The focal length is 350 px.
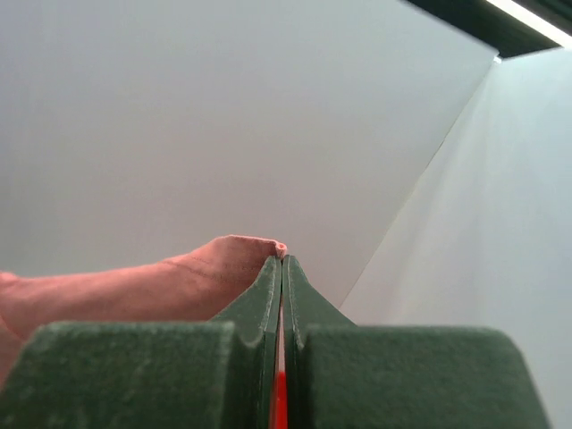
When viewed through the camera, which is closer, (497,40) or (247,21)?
(247,21)

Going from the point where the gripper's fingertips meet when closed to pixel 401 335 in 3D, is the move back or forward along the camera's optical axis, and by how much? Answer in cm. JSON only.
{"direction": "back", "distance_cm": 11.6}

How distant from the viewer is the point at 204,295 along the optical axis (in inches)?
6.29

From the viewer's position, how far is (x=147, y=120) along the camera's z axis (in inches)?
29.32

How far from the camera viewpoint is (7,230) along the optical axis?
0.822 meters

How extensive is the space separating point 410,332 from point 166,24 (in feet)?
2.626

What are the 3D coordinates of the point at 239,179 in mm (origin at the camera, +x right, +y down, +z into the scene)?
(-105, -87, 784)

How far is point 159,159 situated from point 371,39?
50.5 cm

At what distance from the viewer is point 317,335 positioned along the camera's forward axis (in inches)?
1.35

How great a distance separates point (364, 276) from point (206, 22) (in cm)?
63.8

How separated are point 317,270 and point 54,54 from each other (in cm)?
73.0

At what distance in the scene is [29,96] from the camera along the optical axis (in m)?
0.730

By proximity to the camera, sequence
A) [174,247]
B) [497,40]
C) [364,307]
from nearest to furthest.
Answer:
[364,307] → [174,247] → [497,40]

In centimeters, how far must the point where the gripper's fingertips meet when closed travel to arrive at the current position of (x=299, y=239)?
67.9

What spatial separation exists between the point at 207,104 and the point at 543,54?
0.592 metres

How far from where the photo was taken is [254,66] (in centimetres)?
70.6

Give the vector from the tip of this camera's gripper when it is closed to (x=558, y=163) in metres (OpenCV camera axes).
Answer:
(0.332, -0.086, 0.273)

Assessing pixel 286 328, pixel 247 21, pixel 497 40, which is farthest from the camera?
pixel 497 40

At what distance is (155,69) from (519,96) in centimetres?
66.7

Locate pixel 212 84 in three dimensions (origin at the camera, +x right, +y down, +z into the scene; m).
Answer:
(-0.152, -0.275, 0.719)

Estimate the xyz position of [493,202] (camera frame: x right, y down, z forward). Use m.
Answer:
(0.302, -0.023, 0.507)

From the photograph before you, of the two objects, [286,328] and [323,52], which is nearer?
[286,328]

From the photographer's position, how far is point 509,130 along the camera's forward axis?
53.7cm

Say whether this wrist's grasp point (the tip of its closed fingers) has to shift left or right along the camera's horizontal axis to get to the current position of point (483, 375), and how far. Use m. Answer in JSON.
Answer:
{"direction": "right", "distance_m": 0.019}

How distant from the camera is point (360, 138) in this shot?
2.447 ft

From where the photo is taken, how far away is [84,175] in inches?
30.86

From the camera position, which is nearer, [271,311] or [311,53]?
[271,311]
